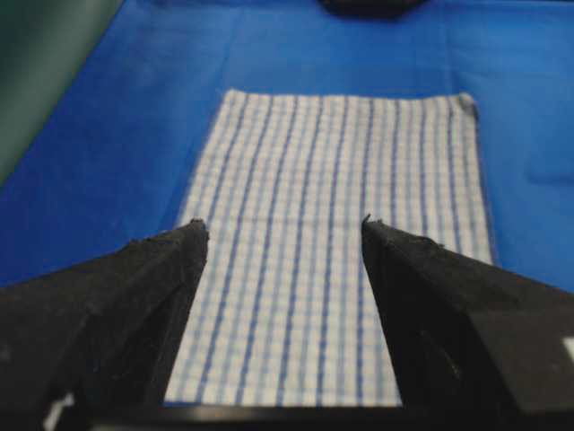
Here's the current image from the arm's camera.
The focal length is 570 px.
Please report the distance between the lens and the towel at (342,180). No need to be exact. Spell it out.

fifty-four centimetres

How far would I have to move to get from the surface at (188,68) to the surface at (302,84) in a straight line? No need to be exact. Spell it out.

fourteen centimetres

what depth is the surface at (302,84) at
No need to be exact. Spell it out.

sixty-five centimetres

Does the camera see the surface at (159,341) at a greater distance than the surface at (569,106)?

no

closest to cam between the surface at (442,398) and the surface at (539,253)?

the surface at (442,398)

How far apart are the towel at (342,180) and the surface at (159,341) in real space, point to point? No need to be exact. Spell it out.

forty-two centimetres

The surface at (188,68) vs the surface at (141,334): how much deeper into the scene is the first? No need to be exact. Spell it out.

fifty-five centimetres

